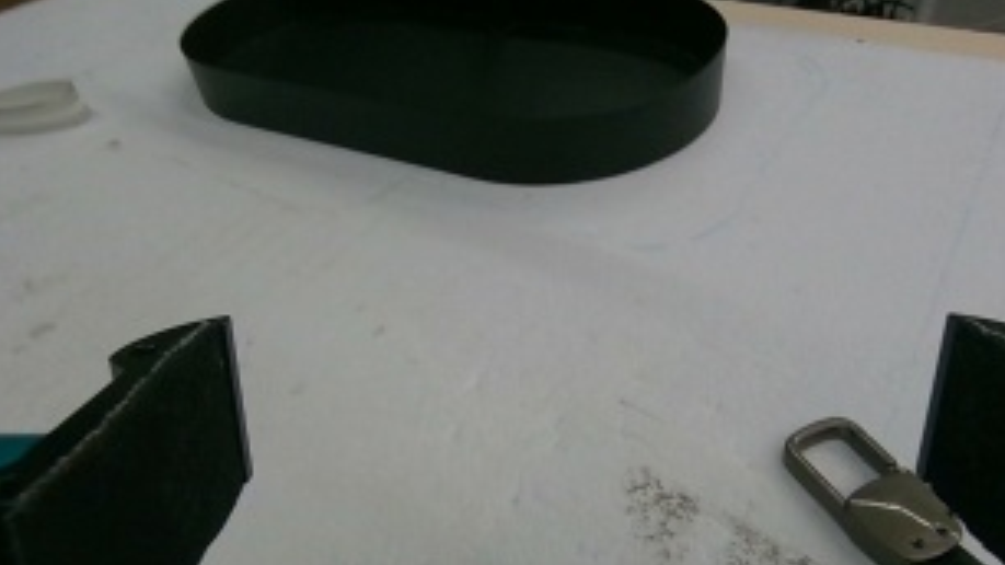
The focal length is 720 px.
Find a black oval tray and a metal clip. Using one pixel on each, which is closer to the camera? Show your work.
Black oval tray: pixel (504, 77), depth ≈ 36.5 cm
Metal clip: pixel (898, 520), depth ≈ 16.0 cm
Compare the depths: 16.0 < 36.5
Closer to the camera: metal clip
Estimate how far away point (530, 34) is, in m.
0.40
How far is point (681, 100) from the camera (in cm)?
28.2
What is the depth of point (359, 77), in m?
0.39
